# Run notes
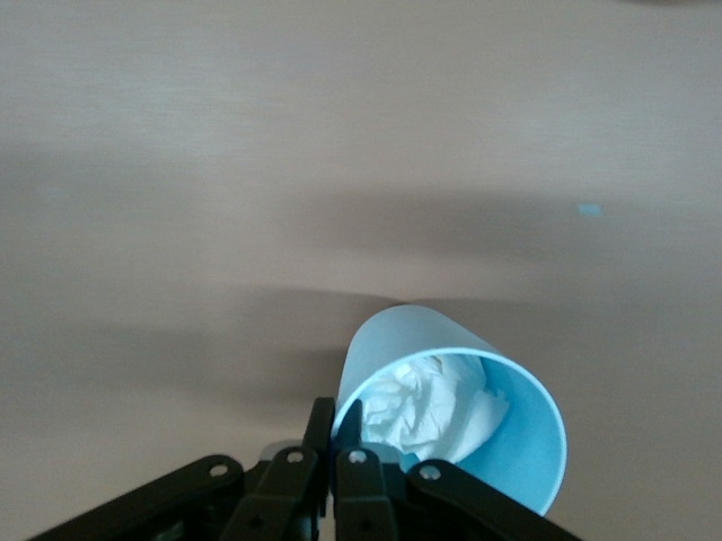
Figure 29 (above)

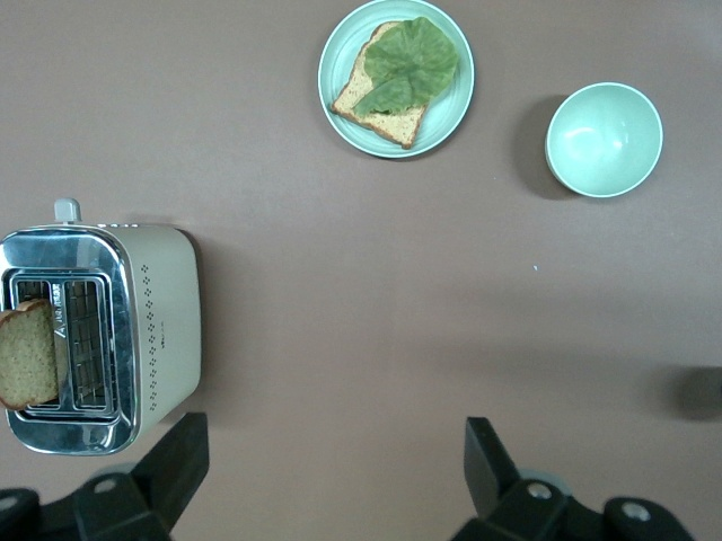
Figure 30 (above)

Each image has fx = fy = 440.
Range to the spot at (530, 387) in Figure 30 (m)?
0.611m
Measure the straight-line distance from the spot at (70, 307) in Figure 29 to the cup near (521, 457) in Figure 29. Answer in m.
0.213m
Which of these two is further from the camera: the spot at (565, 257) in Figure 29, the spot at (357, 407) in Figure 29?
The spot at (565, 257) in Figure 29
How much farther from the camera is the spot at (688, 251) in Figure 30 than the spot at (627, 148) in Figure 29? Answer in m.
0.371m
